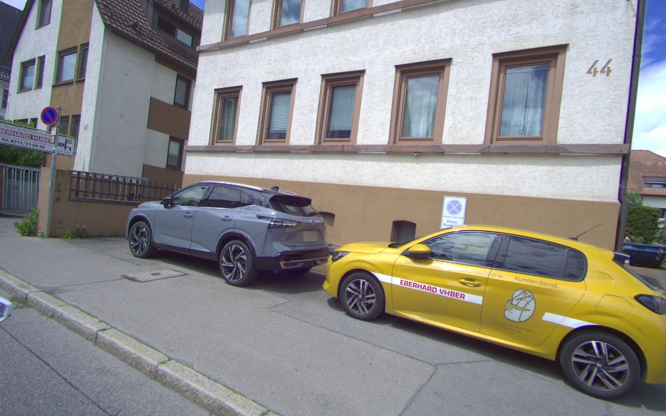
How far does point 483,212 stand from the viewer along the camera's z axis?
6023 millimetres

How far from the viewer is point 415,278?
4.13 m

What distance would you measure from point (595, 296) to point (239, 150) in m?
8.02

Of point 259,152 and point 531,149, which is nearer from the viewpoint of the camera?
point 531,149

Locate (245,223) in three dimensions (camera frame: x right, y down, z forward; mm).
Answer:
(-1398, 98, 5343)

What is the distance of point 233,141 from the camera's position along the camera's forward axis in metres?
9.35

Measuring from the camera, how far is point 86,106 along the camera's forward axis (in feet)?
44.1

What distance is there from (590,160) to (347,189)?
4.27 metres

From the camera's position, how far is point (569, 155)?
5.49 metres

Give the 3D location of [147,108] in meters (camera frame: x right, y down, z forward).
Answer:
(-8.07, -4.54, 14.81)

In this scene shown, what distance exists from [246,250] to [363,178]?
3084 millimetres

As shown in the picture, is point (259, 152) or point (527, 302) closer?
point (527, 302)

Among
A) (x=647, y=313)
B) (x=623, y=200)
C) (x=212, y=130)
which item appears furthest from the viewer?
(x=212, y=130)

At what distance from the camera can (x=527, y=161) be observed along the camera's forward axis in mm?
5750

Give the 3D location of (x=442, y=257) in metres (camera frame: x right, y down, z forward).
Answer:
(1.35, 0.49, 4.28)

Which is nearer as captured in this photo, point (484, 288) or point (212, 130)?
point (484, 288)

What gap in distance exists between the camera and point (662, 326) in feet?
10.2

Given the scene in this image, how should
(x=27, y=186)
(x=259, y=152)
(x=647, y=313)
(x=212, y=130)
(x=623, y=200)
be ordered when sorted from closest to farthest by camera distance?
(x=647, y=313) < (x=623, y=200) < (x=259, y=152) < (x=212, y=130) < (x=27, y=186)

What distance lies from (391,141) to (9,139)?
12.9 metres

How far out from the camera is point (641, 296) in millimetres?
3275

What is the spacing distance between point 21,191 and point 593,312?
53.9 ft

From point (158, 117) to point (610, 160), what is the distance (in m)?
16.1

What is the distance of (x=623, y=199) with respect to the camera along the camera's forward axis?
5137 mm
